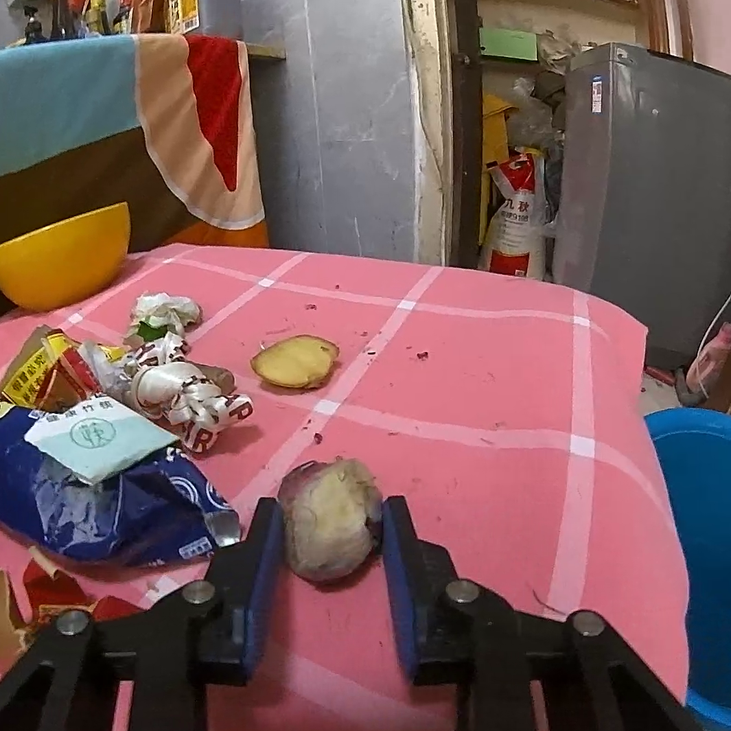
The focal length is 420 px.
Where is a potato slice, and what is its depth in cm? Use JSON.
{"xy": [294, 362], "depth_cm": 19.0}
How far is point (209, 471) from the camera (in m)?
0.15
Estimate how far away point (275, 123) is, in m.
0.58
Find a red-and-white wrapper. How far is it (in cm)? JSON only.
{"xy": [191, 404], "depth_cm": 15.1}
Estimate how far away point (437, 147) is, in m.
0.54
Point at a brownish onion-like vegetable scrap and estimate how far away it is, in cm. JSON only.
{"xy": [332, 528], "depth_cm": 10.8}
